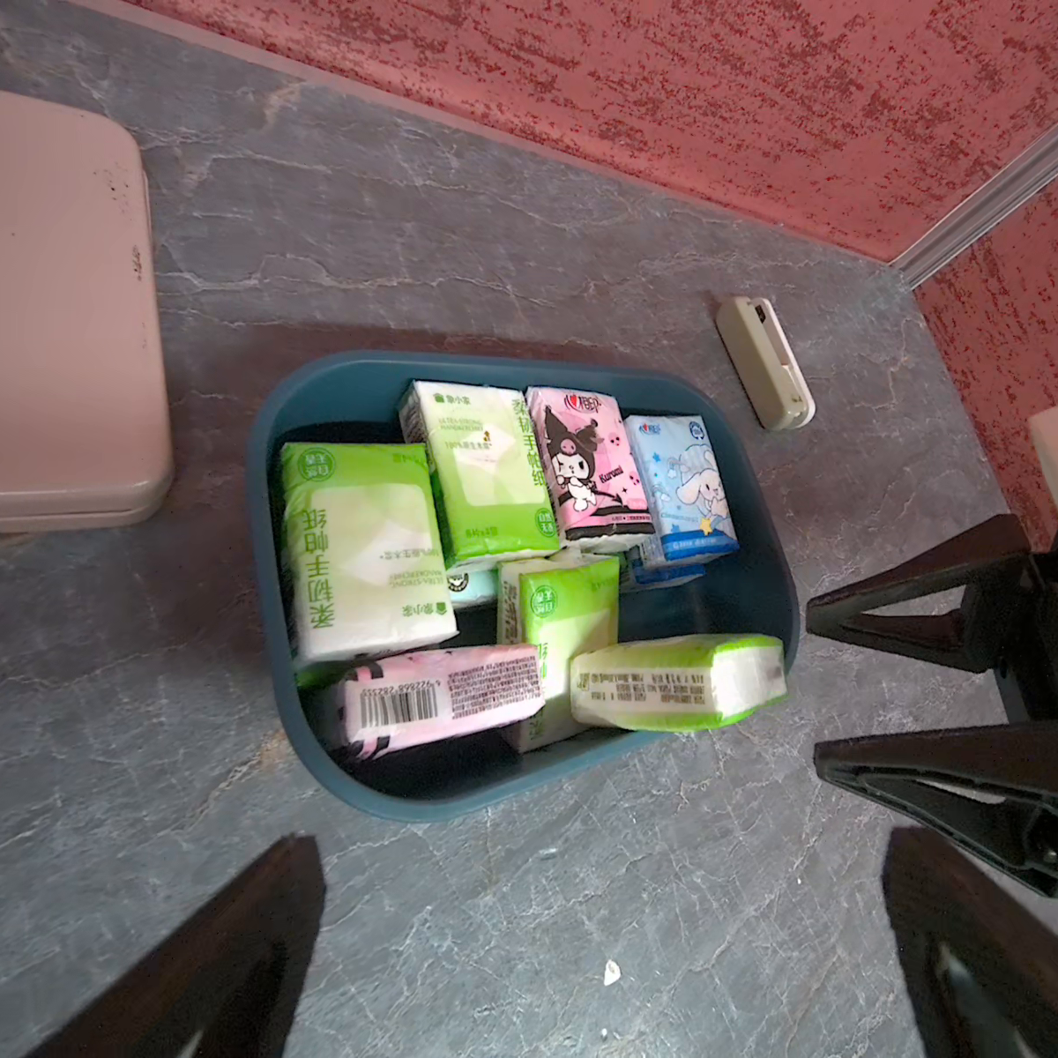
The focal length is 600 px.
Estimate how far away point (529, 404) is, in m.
0.280
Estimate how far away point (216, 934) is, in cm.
7.2
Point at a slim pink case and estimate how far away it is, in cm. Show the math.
Pixel: (27, 302)
Edge pixels: (33, 98), (33, 531)
Span in the image = 531 − 98 = 433 px
True span ≈ 16.4 cm
Distance = focal length × true span / span in the image = 600 × 16.4 / 433 = 22.7 cm
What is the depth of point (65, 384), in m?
0.207
